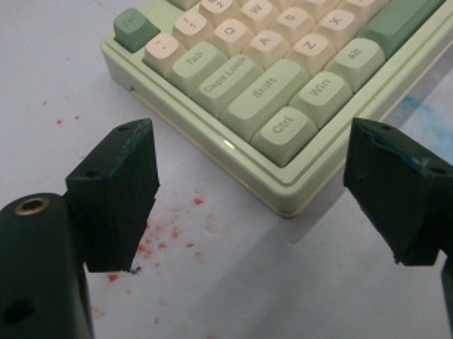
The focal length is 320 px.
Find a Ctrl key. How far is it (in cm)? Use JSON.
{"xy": [285, 134], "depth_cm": 12.5}
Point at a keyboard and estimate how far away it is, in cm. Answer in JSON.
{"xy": [258, 62], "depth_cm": 14.8}
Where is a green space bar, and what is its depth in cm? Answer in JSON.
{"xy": [405, 14], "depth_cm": 14.3}
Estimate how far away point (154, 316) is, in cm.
13.0
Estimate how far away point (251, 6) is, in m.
0.161
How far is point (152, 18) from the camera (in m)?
0.178
